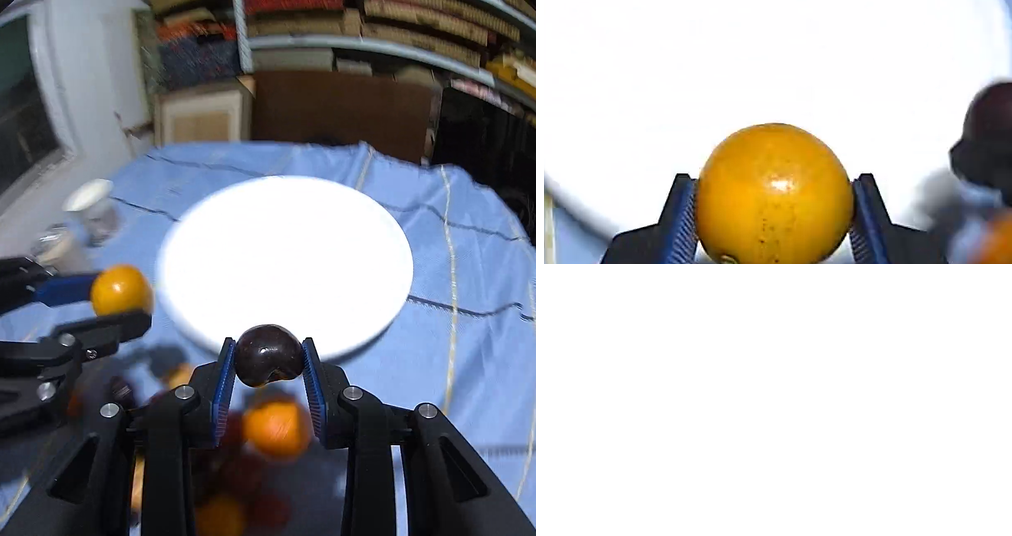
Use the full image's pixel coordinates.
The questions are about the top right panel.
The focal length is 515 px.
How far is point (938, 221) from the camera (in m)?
0.22
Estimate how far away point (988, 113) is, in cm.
15.1
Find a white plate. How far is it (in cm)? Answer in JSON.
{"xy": [755, 13], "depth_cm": 28.7}
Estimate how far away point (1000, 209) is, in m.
0.22
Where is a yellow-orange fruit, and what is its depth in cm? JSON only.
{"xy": [772, 201], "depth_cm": 10.2}
